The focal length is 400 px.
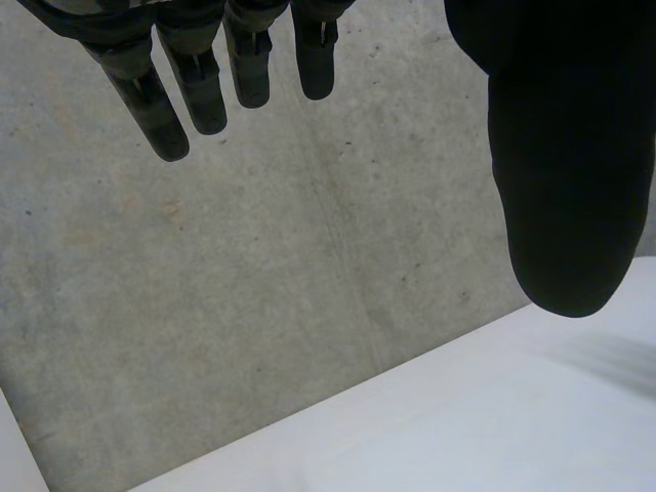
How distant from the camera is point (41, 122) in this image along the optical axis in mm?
600

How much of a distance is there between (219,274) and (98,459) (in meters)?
0.353

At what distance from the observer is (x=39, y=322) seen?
61.2 cm

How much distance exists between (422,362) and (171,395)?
1.465 ft

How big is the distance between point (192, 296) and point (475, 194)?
56.8 centimetres

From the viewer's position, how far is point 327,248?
28.62 inches

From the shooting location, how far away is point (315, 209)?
718mm

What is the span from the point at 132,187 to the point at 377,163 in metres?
0.421

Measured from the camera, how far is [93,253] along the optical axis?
62.7cm

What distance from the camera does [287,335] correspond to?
2.345 feet

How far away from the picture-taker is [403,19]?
2.444 ft

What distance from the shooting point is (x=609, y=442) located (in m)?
0.425

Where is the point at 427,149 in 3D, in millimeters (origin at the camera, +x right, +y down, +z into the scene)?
(189, -192, 770)

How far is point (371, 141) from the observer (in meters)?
0.740

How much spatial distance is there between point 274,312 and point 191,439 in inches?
10.04

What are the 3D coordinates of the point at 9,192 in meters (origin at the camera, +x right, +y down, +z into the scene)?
(-0.475, -0.085, 0.593)

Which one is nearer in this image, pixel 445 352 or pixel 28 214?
pixel 28 214

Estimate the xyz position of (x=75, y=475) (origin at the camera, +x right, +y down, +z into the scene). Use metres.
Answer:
(-0.404, 0.359, 0.634)

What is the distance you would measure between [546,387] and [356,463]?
0.918 feet

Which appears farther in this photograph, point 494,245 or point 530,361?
point 494,245

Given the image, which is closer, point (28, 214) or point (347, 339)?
point (28, 214)
